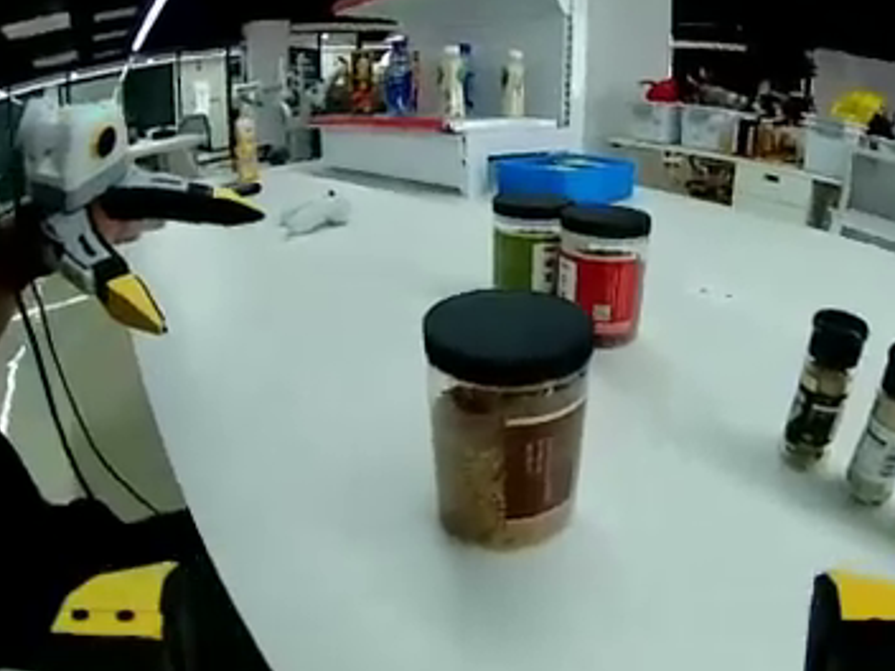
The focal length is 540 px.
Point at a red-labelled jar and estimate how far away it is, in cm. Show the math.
Position in the image: (603, 237)
Edges: (557, 272), (641, 277)
Size in pixels = √((641 − 557)² + (277 − 272)²) = 84 px
Actual size ≈ 7.7 cm
Distance from the camera = focal length × actual size ÷ size in pixels = 540 × 7.7 ÷ 84 = 49.5 cm
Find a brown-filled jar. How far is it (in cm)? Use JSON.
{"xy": [507, 352], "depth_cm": 23.5}
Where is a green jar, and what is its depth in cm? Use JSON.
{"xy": [522, 217], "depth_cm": 51.5}
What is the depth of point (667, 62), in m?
3.322
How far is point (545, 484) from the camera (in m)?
0.264
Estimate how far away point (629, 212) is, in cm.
49.6
